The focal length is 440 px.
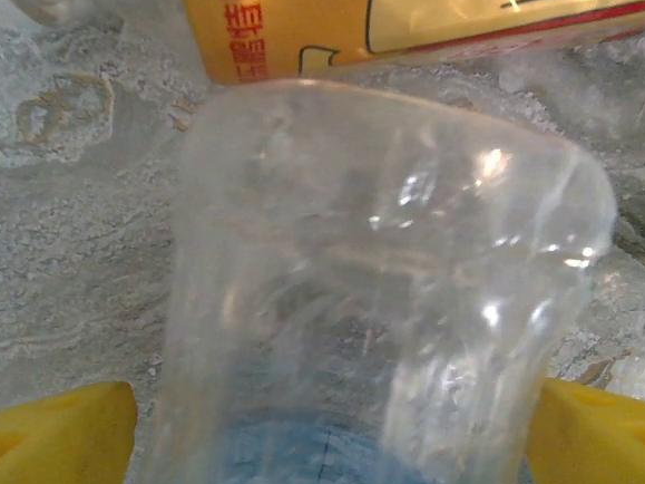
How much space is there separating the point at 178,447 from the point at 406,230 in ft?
0.25

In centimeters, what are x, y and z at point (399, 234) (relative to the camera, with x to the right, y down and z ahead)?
(1.7, -0.2, 9.6)

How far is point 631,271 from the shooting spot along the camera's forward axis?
0.11 m

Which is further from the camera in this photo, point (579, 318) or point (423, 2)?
point (579, 318)

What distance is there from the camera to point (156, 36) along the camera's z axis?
9.1 cm

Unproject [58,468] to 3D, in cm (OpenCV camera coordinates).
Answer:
(-4.1, 3.6, 6.8)

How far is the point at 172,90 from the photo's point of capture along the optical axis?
94mm

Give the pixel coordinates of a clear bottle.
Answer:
(381, 284)

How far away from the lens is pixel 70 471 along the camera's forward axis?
71 millimetres

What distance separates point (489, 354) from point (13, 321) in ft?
0.36

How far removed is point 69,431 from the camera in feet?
0.23

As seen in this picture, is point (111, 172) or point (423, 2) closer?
point (423, 2)

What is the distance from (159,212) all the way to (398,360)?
6.3 centimetres

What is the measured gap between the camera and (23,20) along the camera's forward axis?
0.289 feet

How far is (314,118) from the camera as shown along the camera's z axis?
0.321 feet

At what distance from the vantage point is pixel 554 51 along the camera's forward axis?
0.10m

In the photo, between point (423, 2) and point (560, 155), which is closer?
point (423, 2)
